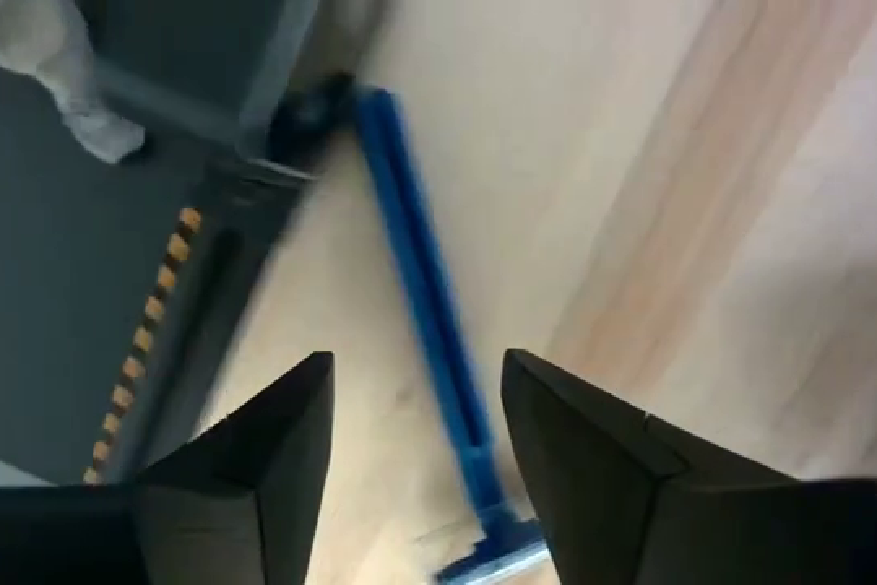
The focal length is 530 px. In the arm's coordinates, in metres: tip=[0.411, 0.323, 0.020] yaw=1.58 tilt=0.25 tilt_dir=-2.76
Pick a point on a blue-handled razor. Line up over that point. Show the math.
Blue-handled razor: at (431, 350)
Spot straight below the gripper: (432, 367)
Gap right in the picture ≈ 0.000 m
Gap up in the picture ≈ 0.004 m
Picture right, in the arm's axes = (cos(yaw), sin(yaw)) = (cos(1.58), sin(1.58)) = (-0.009, 1.000)
Picture up, in the arm's axes = (-sin(yaw), cos(yaw)) = (-1.000, -0.009)
Move = gap right * picture right + gap up * picture up = 0.000 * (-0.009, 1.000) + 0.004 * (-1.000, -0.009) = (-0.004, 0.000) m
Goal = tip + move = (0.411, 0.323) + (-0.004, 0.000) = (0.407, 0.323) m
Length of the move = sqrt((-0.004)^2 + 0.000^2) = 0.004 m
Lined up before moving (within 0.02 m)? 0.004 < 0.02, so yes
